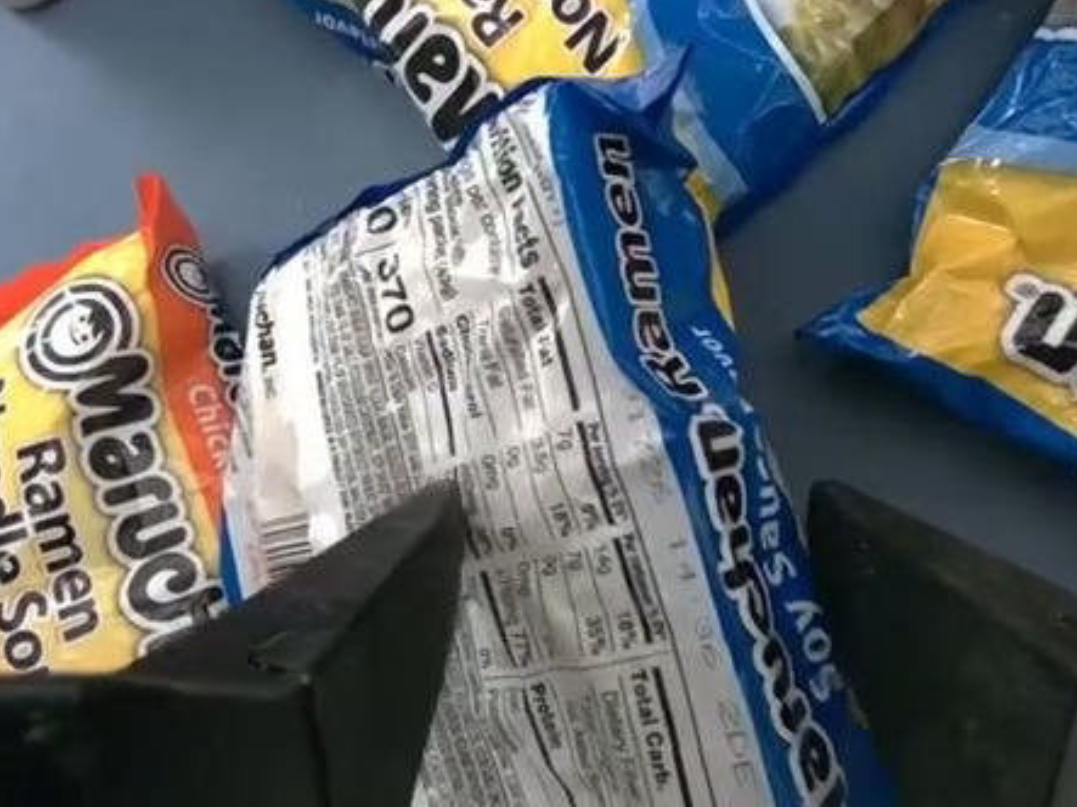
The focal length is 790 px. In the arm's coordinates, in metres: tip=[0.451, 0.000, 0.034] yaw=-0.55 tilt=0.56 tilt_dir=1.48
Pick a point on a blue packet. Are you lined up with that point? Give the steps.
Blue packet: pixel (538, 394)
Spot straight below the gripper: (638, 514)
Offset right in the image ≈ -0.011 m
Offset up in the image ≈ 0.017 m
Image right, in the arm's axes = (cos(yaw), sin(yaw)) = (cos(-0.55), sin(-0.55)) = (0.853, -0.523)
Image up, in the arm's axes = (-sin(yaw), cos(yaw)) = (0.523, 0.853)
Move = offset right × image right + offset up × image up = -0.011 × (0.853, -0.523) + 0.017 × (0.523, 0.853) = (0.000, 0.020) m
Target = tip + move = (0.451, 0.000) + (0.000, 0.020) = (0.451, 0.020) m
Length of the move = √(0.000² + 0.020²) = 0.02000 m
Lined up (within 0.02 m)? 0.02000 ≥ 0.02, so no
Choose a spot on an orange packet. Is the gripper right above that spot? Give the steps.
Orange packet: pixel (1, 492)
Spot straight below the gripper: (638, 514)
Offset right in the image ≈ -0.117 m
Offset up in the image ≈ 0.003 m
Image right, in the arm's axes = (cos(yaw), sin(yaw)) = (cos(-0.55), sin(-0.55)) = (0.853, -0.523)
Image up, in the arm's axes = (-sin(yaw), cos(yaw)) = (0.523, 0.853)
Move = offset right × image right + offset up × image up = -0.117 × (0.853, -0.523) + 0.003 × (0.523, 0.853) = (-0.098, 0.064) m
Target = tip + move = (0.451, 0.000) + (-0.098, 0.064) = (0.353, 0.064) m
Length of the move = √((-0.098)² + 0.064²) = 0.117 m
Lined up (within 0.02 m)? 0.117 ≥ 0.02, so no
